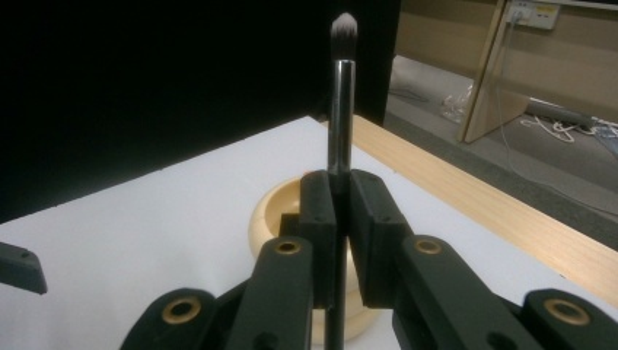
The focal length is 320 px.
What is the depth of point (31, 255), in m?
0.16
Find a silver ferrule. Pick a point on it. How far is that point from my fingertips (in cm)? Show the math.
Where the fingertips would meet: pixel (333, 199), depth ≈ 11.2 cm
Silver ferrule: pixel (344, 67), depth ≈ 8.2 cm
Ahead = object depth − fingertip depth = 8.2 − 11.2 = -3.0 cm
Right of the fingertips ≈ 0.1 cm
Down from the fingertips ≈ -3.6 cm
Straight-line distance = √(ahead² + right² + down²) = √((-3.0)² + 0.1² + (-3.6)²) = 4.7 cm
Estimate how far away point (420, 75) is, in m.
2.53
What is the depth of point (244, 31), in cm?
80.9
